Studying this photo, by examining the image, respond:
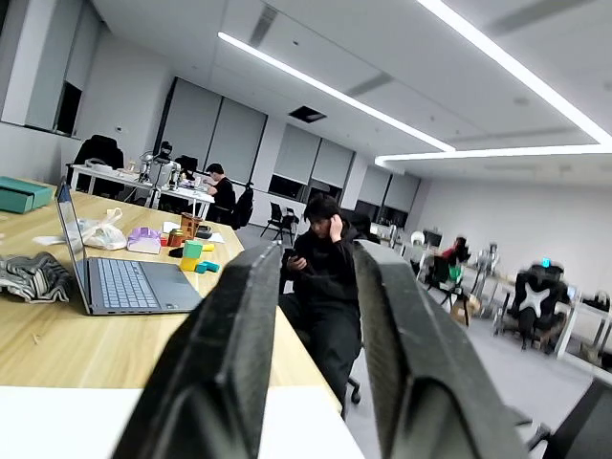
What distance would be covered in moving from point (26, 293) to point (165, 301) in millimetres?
244

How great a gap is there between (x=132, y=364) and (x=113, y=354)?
0.134ft

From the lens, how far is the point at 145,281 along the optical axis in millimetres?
752

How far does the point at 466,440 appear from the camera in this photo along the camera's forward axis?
0.167 ft

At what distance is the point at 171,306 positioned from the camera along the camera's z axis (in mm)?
672

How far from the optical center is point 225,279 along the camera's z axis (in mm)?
71

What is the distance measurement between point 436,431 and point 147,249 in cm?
113.8

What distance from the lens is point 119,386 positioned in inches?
16.65

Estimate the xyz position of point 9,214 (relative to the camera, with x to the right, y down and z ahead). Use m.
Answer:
(-0.997, -0.076, 0.942)

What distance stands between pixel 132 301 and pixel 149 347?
164 mm

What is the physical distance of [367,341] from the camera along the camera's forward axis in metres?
0.073

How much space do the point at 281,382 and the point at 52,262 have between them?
57.9cm

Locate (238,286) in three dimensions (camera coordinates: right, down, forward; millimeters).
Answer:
(-17, 11, 68)

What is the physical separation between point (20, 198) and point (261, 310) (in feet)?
4.449

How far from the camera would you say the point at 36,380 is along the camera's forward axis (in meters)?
0.389

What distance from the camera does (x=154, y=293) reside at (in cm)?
70.9

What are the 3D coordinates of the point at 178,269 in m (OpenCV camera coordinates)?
(-0.424, 0.098, 0.914)

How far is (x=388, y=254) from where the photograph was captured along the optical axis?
0.081 m
